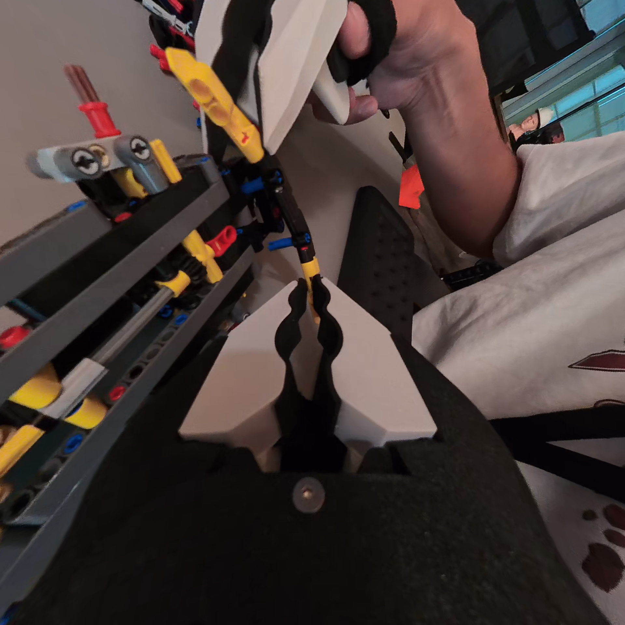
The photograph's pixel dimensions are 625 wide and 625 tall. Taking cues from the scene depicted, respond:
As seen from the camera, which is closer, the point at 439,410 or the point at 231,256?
the point at 439,410

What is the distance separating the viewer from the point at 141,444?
0.062 metres

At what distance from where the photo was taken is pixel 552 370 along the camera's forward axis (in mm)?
187

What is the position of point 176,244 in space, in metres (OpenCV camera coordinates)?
(-0.049, -0.025, 0.095)

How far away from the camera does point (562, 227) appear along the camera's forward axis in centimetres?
26.2

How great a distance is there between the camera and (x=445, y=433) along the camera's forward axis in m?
0.065

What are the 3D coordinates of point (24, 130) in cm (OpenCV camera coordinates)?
(-12.0, -7.6, 10.9)

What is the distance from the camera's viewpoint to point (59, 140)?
0.382 ft

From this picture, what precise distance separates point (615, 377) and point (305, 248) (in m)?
0.208

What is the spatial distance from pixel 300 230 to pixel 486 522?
4.58 inches

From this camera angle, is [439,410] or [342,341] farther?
[342,341]

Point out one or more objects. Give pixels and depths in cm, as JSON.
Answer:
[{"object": "yellow beam", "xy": [216, 101], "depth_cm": 8.4}, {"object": "lego model", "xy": [118, 236], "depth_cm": 7.9}]

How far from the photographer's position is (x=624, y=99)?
3884 millimetres

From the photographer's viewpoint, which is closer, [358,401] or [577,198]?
[358,401]

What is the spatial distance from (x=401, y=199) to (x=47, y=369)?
3.520ft

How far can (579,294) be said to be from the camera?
0.193m

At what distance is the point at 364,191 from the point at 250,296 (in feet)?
0.614

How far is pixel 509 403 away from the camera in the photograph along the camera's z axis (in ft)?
0.642
